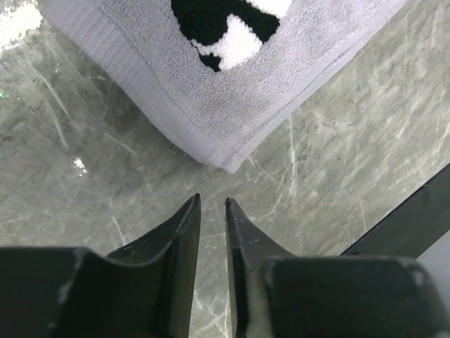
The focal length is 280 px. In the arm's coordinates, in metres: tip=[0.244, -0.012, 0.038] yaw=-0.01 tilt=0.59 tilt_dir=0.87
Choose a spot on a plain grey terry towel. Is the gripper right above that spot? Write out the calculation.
Plain grey terry towel: pixel (216, 70)
Spot straight below the gripper: (195, 177)
Error right in the picture ≈ 0.011 m
Error up in the picture ≈ 0.066 m
Picture right, in the arm's axes = (cos(yaw), sin(yaw)) = (cos(-0.01), sin(-0.01)) = (1.000, -0.010)
Picture up, in the arm's axes = (-sin(yaw), cos(yaw)) = (0.010, 1.000)
Move = error right × picture right + error up × picture up = 0.011 × (1.000, -0.010) + 0.066 × (0.010, 1.000) = (0.012, 0.066) m
Target = tip + move = (0.244, -0.012) + (0.012, 0.066) = (0.256, 0.054) m
Distance to move = √(0.012² + 0.066²) = 0.067 m
Lined up (within 0.02 m)? 0.067 ≥ 0.02, so no
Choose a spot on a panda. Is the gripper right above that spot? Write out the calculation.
Panda: pixel (227, 31)
Spot straight below the gripper: (195, 177)
Error right in the picture ≈ 0.016 m
Error up in the picture ≈ 0.085 m
Picture right, in the arm's axes = (cos(yaw), sin(yaw)) = (cos(-0.01), sin(-0.01)) = (1.000, -0.010)
Picture up, in the arm's axes = (-sin(yaw), cos(yaw)) = (0.010, 1.000)
Move = error right × picture right + error up × picture up = 0.016 × (1.000, -0.010) + 0.085 × (0.010, 1.000) = (0.017, 0.085) m
Target = tip + move = (0.244, -0.012) + (0.017, 0.085) = (0.261, 0.073) m
Distance to move = √(0.017² + 0.085²) = 0.087 m
Lined up (within 0.02 m)? 0.087 ≥ 0.02, so no
